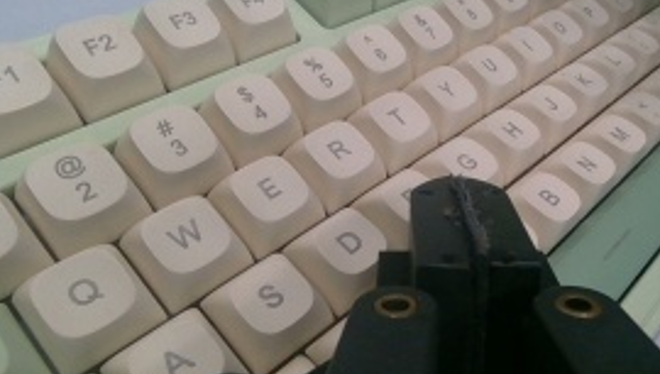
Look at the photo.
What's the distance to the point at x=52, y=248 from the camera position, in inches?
It's about 3.8 in away.
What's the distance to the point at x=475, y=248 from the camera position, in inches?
It's about 3.0 in away.
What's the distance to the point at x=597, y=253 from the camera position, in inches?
It's about 4.5 in away.
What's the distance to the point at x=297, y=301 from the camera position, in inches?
It's about 3.8 in away.
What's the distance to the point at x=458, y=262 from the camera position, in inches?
It's about 3.0 in away.
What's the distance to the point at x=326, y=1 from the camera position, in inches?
It's about 5.8 in away.
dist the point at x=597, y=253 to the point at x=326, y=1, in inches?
Close to 3.7 in.
